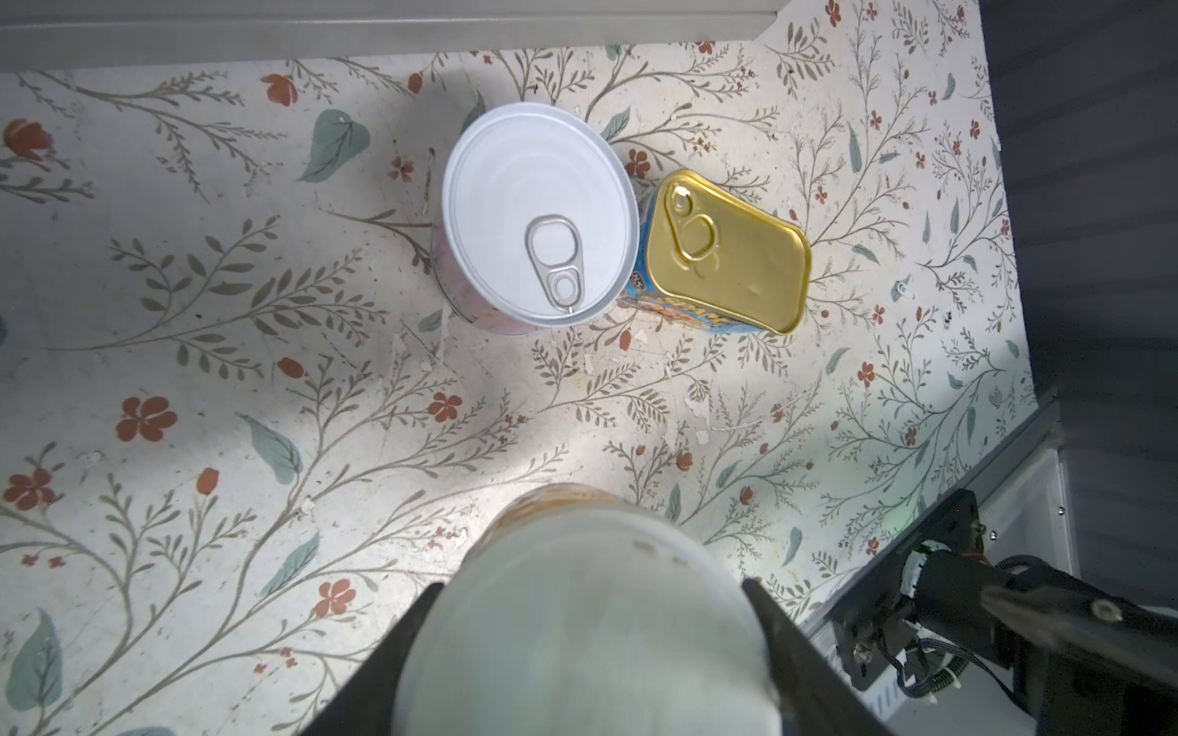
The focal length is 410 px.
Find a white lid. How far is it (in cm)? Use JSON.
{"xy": [529, 167], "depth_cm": 14.9}
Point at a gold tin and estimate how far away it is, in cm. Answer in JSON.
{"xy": [721, 256], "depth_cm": 20.2}
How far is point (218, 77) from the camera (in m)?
0.158
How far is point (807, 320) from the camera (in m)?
0.295
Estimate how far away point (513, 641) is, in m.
0.066
